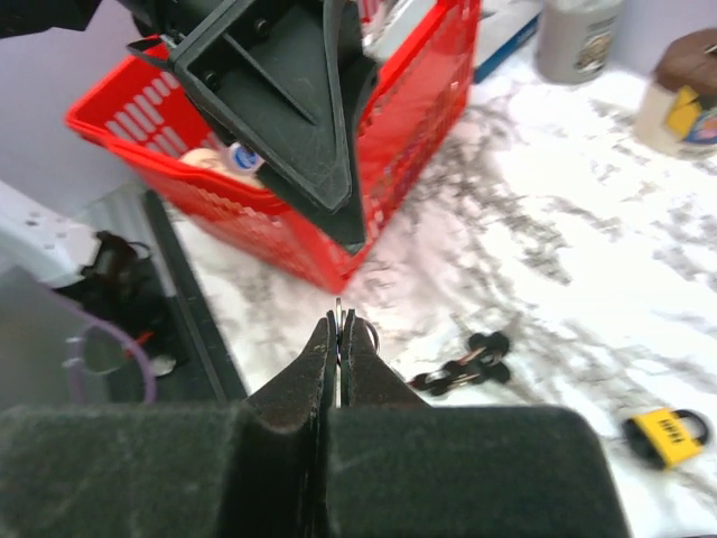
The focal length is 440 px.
- Euclidean distance the small yellow padlock at pixel [667, 425] to point [421, 179] (cm): 41.1
- Euclidean distance point [193, 92] to point [695, 54] (cm): 58.5
- Euclidean distance point [584, 144] to point [546, 257] (cm): 19.9
- Euclidean distance point [312, 252] to point [503, 105] (cm): 43.0
- depth to the small yellow padlock at pixel [667, 425] (cm): 39.1
- point [695, 54] or point [193, 92] farther away: point [695, 54]
